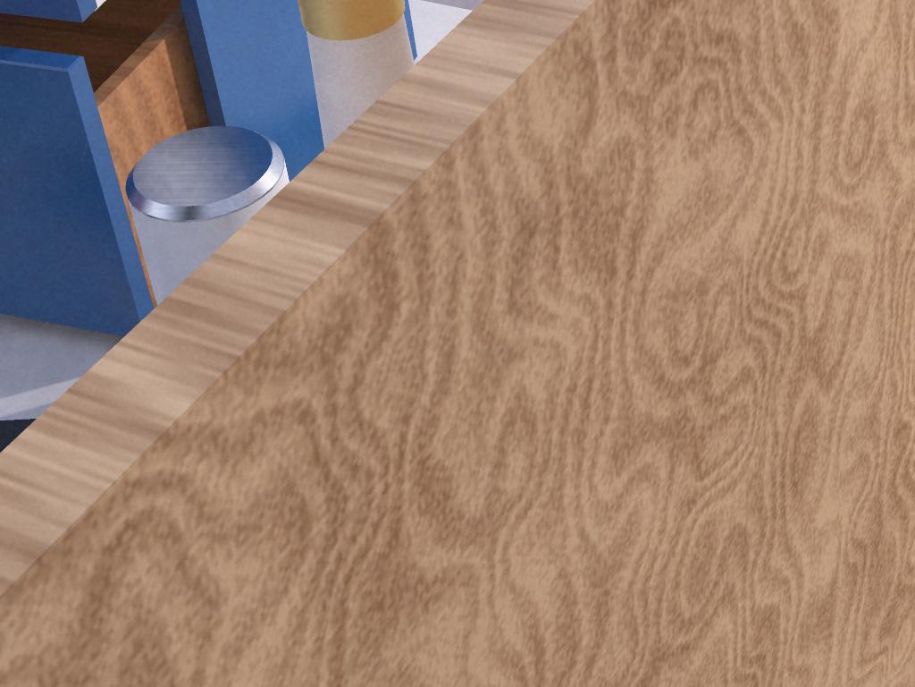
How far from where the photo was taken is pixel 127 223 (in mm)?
901

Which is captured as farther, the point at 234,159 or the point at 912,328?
the point at 234,159

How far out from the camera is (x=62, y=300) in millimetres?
937

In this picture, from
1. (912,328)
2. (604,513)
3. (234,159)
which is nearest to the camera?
(604,513)

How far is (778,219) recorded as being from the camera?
48.4 cm

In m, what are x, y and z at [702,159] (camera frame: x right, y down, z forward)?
(0.053, -0.039, 0.437)

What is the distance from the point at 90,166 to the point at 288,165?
0.150 m

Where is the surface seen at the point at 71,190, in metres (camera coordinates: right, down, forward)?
(-0.168, -0.066, 0.887)

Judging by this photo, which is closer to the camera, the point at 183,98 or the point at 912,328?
the point at 912,328

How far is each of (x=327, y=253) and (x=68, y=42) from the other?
81.9 centimetres

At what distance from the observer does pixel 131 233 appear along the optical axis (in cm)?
90.6

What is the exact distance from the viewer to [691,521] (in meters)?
0.484

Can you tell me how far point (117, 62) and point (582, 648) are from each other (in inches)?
28.42

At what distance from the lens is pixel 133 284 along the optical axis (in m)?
0.914

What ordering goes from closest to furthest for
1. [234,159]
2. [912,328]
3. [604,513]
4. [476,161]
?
1. [476,161]
2. [604,513]
3. [912,328]
4. [234,159]

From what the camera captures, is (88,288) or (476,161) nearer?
(476,161)

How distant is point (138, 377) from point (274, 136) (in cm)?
68.8

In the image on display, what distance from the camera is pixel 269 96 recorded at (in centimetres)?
97.4

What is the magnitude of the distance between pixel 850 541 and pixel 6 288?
1.594ft

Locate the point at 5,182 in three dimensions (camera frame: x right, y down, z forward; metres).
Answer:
(-0.200, -0.071, 0.902)

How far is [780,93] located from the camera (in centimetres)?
46.5

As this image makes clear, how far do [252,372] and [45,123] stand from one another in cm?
58.3

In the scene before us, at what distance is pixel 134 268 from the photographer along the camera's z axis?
913 millimetres
